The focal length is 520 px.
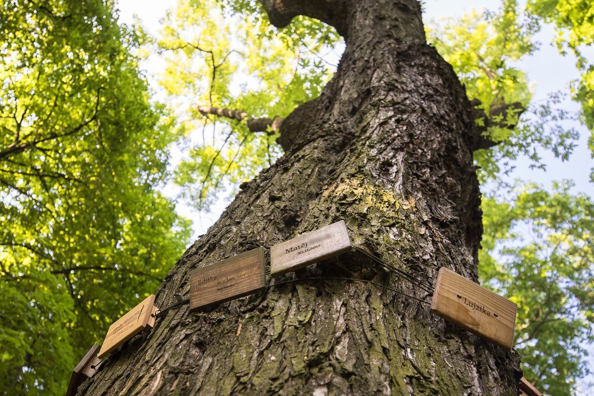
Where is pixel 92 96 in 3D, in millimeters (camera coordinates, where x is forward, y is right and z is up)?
(6175, -2411, 1185)

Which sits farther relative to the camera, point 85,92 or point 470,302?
point 85,92

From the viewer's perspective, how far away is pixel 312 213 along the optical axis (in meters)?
2.12

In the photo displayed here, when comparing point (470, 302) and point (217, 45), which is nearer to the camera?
point (470, 302)

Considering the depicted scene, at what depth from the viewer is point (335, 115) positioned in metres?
3.19

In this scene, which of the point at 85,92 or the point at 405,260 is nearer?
the point at 405,260

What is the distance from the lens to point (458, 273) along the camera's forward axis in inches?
72.5

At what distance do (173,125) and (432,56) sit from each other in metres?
6.26

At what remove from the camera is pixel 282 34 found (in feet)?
23.4

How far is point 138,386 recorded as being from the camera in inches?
56.3

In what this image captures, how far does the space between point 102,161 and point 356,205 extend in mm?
4536

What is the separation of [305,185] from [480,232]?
3.89 feet

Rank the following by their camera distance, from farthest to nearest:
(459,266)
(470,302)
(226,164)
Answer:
(226,164), (459,266), (470,302)

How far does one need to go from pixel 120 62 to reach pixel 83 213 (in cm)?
177

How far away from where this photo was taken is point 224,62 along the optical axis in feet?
29.9

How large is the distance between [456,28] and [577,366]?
7362 millimetres

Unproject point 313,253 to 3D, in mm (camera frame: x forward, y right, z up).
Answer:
(1671, 54, -181)

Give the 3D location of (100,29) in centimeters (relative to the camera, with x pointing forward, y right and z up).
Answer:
(586, -219, 186)

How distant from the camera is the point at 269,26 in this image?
25.0 feet

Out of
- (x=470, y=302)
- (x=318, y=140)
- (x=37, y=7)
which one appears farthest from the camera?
(x=37, y=7)

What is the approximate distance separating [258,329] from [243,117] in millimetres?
6658

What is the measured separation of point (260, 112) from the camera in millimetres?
8144

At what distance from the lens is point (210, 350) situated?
153 centimetres
